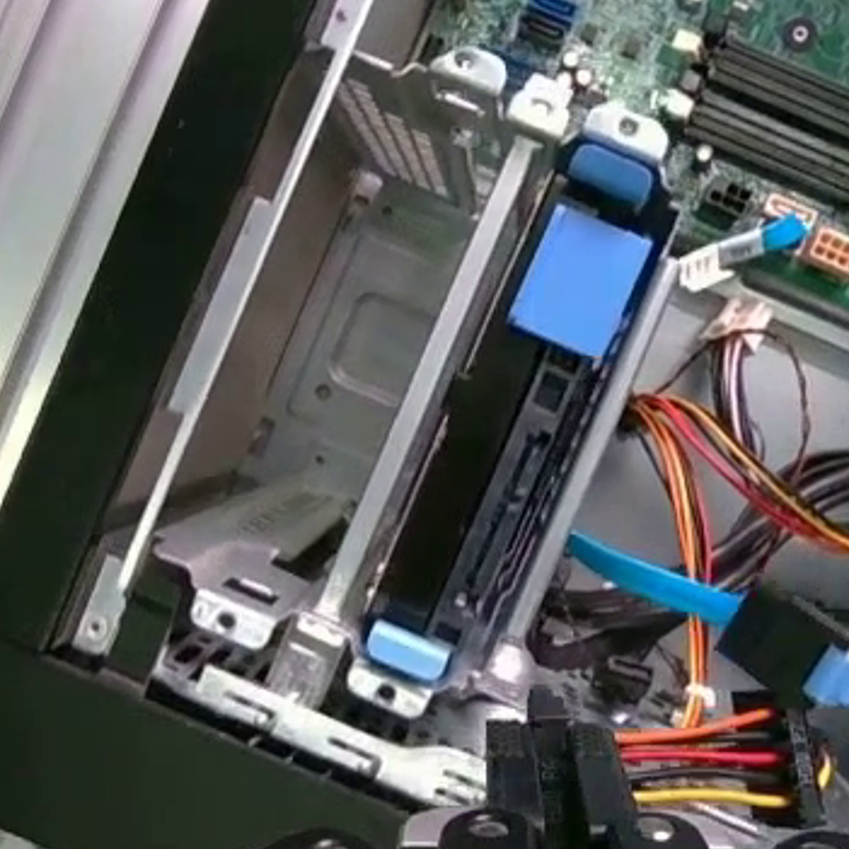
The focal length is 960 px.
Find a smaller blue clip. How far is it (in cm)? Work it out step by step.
Pixel: (409, 649)
Endpoints: (366, 638), (447, 669)
Size in the image = sqrt((447 - 366)^2 + (669 - 638)^2) = 87 px
True size: about 1.7 cm
Distance = focal length * true size / size in the image = 960 * 1.7 / 87 = 18.8 cm
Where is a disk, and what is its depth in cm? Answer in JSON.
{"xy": [550, 414], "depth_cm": 19.8}
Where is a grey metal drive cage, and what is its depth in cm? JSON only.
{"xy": [347, 356], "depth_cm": 34.9}
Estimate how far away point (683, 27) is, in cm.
33.0
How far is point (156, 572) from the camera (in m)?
0.186
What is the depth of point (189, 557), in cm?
20.1
